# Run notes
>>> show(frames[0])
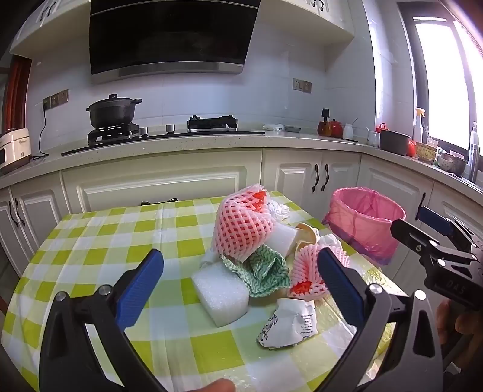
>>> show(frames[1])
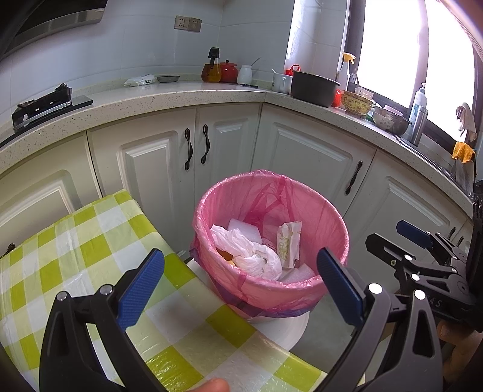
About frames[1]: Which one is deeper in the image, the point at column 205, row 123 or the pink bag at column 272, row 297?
The point at column 205, row 123 is the more distant one.
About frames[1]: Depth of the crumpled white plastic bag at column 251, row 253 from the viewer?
Somewhere near 30 centimeters.
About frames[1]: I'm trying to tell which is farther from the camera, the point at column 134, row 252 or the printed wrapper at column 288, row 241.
The printed wrapper at column 288, row 241 is farther.
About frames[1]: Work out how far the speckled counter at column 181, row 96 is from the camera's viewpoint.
Around 37 centimeters.
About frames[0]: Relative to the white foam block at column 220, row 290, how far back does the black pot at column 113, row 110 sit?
Close to 37 centimeters.
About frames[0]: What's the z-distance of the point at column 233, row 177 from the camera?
Estimated at 65 centimeters.
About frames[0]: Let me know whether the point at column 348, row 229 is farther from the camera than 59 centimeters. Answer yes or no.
No
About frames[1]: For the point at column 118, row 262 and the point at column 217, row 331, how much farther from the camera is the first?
5 centimeters, approximately.
